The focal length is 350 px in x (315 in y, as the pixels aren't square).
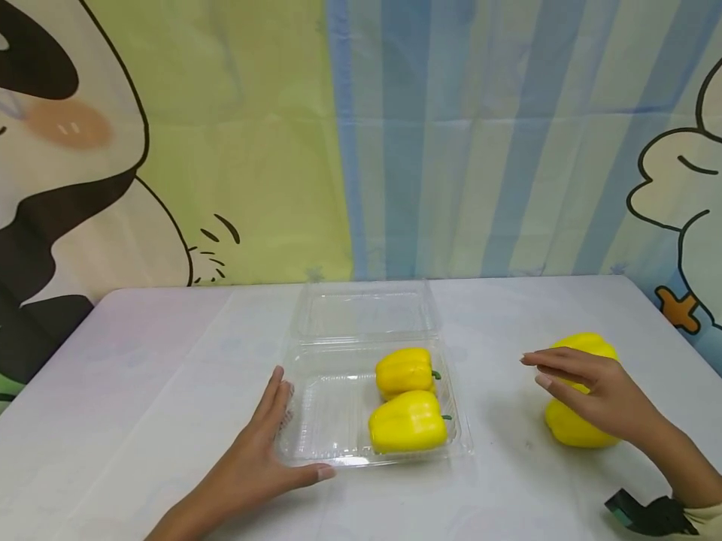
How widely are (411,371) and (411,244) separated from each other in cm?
25.8

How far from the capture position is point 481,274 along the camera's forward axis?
2.178 feet

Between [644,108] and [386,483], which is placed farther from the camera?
[644,108]

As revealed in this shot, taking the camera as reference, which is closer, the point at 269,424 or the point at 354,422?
the point at 269,424

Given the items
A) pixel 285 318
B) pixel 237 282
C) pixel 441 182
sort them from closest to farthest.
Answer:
pixel 441 182
pixel 285 318
pixel 237 282

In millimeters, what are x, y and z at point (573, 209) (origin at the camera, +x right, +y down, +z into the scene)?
(369, -119, 574)

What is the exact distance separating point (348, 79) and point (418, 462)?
51.8 centimetres

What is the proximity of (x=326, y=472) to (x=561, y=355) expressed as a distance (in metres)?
0.281

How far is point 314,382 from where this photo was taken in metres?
0.506

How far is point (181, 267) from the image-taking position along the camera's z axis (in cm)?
65.5

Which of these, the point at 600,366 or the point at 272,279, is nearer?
the point at 600,366

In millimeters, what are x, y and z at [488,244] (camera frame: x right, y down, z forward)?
(233, -52, 619)

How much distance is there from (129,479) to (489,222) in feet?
2.027

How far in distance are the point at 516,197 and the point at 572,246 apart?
0.594 ft

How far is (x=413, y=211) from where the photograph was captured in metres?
0.559

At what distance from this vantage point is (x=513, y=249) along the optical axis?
628 mm

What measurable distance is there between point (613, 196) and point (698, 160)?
12.4 cm

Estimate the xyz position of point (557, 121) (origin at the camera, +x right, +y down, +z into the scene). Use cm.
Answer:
(28.4, -24.1, 48.2)

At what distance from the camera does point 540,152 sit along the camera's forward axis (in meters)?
0.509

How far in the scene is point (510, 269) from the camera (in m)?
0.659

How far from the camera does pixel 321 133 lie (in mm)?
490

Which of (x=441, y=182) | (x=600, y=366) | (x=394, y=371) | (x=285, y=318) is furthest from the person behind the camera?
(x=285, y=318)

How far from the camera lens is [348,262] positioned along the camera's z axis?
65.7 cm
